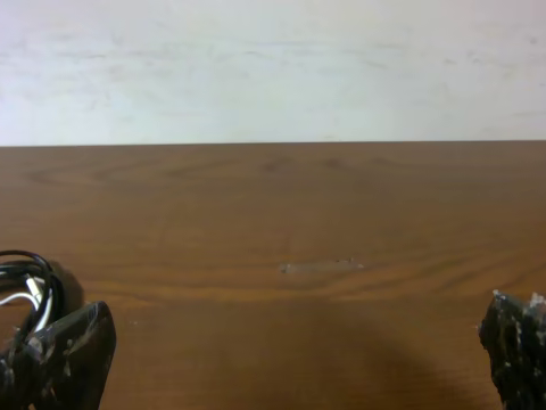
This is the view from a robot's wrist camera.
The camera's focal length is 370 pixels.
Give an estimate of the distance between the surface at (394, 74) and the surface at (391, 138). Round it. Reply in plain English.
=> 4 in or so.
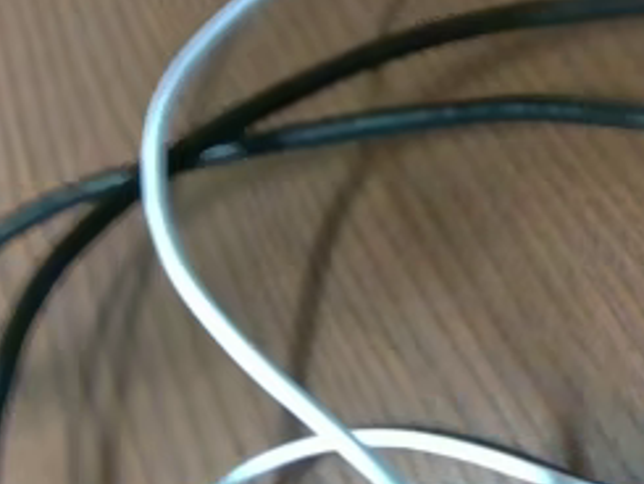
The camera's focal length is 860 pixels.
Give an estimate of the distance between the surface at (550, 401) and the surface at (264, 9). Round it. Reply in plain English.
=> 5 in or so.
